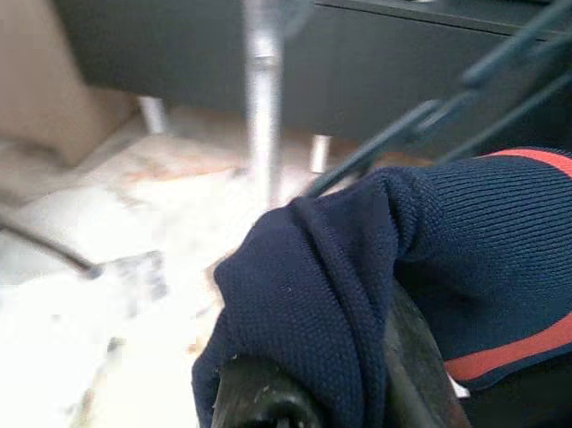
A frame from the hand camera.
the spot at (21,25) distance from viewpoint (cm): 89
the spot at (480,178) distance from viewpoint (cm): 8
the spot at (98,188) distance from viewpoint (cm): 111
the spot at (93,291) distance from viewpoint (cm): 88
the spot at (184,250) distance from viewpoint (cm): 97
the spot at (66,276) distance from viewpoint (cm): 90
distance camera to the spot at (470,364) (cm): 9
